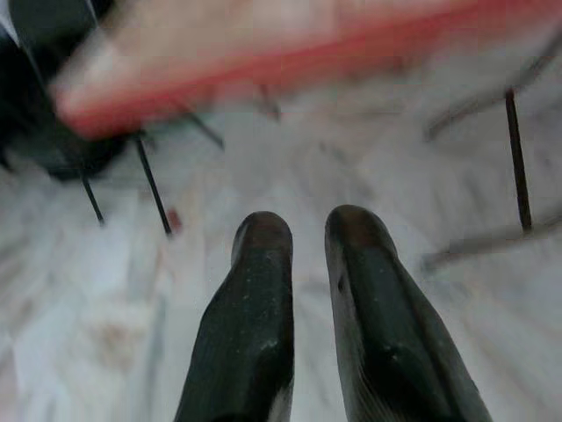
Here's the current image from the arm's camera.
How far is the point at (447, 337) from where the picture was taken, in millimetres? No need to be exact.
61

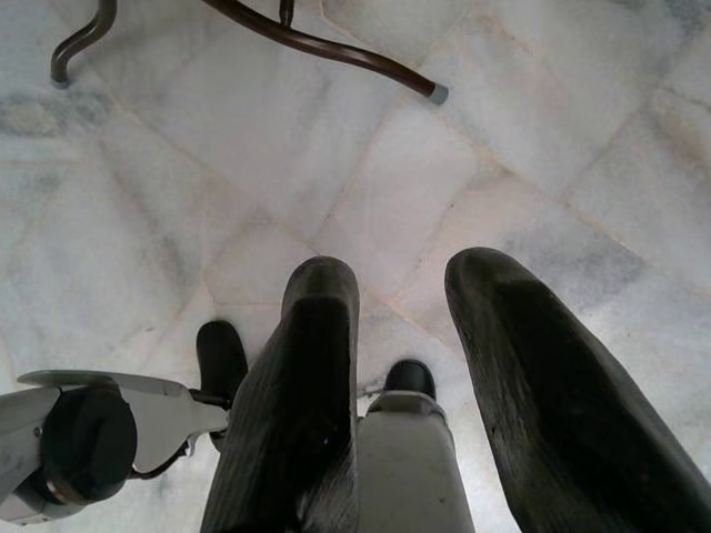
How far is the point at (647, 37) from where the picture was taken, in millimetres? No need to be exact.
611

